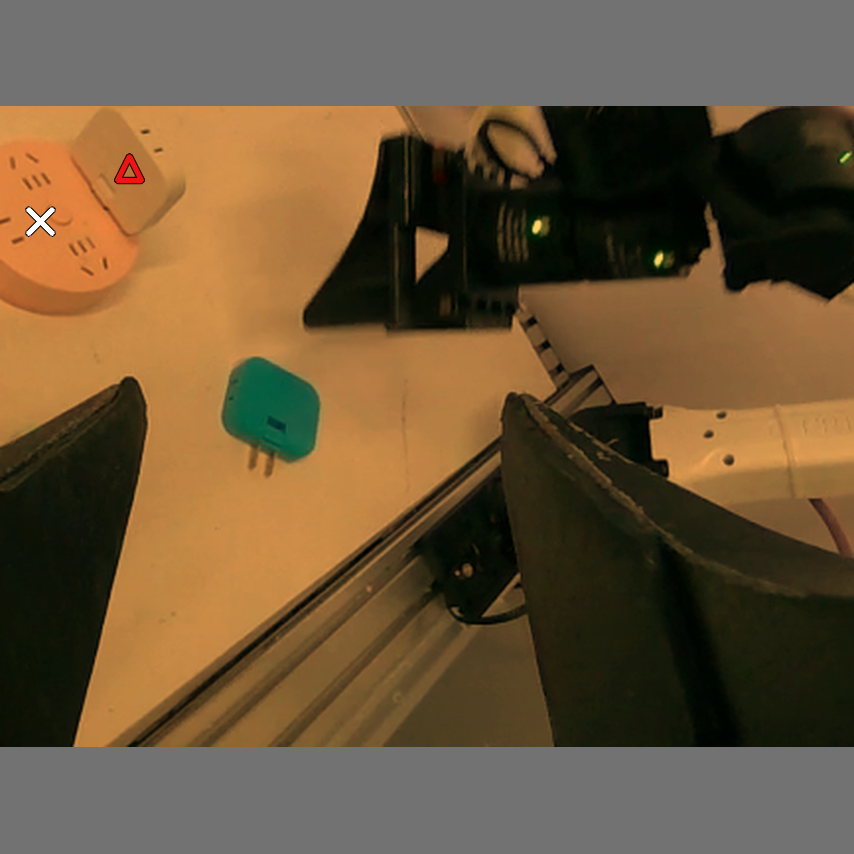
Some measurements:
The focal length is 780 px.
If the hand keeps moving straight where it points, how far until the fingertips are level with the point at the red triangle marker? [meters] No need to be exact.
0.26 m
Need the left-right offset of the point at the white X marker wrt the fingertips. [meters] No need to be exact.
0.17 m to the left
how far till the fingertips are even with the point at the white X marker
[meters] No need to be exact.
0.23 m
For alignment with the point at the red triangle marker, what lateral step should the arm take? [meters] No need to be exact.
0.12 m to the left
